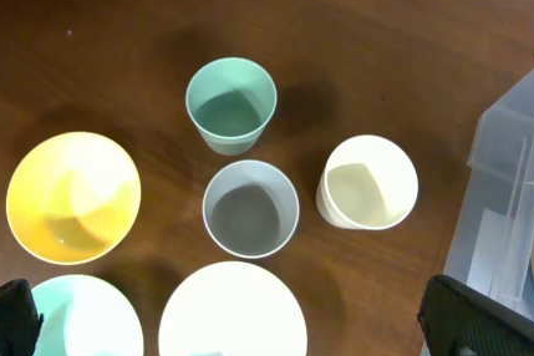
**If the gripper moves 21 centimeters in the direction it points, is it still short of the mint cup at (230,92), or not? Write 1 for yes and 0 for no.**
1

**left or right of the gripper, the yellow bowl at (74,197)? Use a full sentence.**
From the hand's current position, the yellow bowl is to the left.

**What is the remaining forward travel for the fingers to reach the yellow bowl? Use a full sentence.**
The gripper's remaining advance to be level with the yellow bowl is 27.1 centimeters.

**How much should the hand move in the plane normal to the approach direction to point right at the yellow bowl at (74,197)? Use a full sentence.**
To center the yellow bowl at (74,197) on the tool axis, the gripper moves 15.9 centimeters left and 14.0 centimeters down.

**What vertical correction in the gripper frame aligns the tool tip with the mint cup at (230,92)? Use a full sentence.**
In gripper coordinates, the vertical correction needed to align with the mint cup at (230,92) is 4.8 centimeters down.

